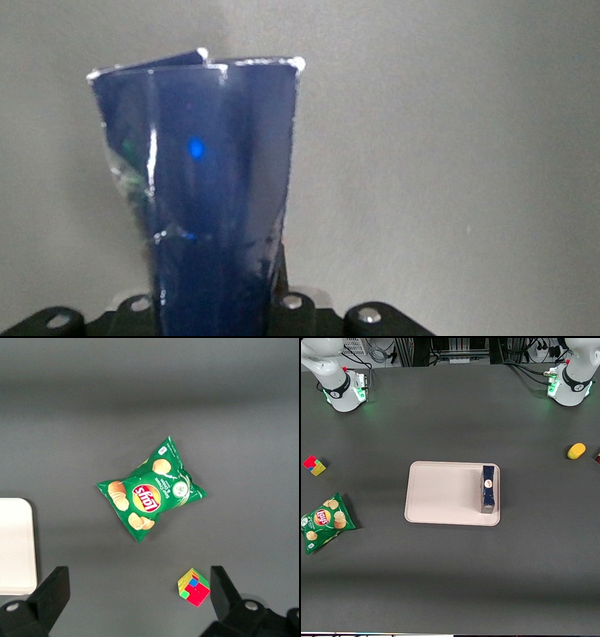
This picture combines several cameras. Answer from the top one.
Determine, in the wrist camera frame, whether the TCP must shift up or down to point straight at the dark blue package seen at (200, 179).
up
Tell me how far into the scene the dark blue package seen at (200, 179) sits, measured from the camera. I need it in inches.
4.0
